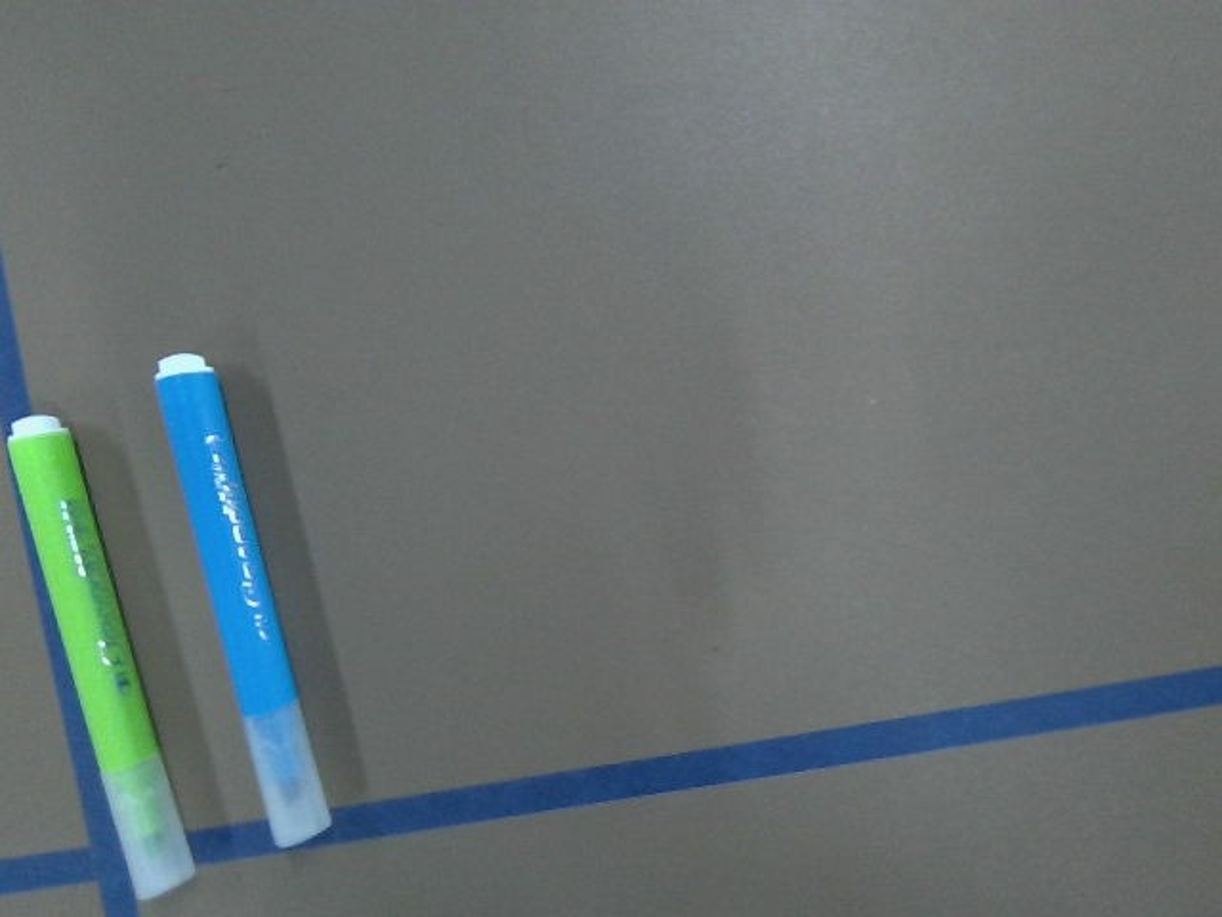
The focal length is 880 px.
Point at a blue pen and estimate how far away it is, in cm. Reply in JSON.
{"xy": [188, 386], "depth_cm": 22.3}
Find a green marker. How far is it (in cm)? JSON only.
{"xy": [73, 564], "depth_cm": 22.5}
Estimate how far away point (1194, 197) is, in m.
0.223
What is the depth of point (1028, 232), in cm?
22.6
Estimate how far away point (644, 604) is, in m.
0.232
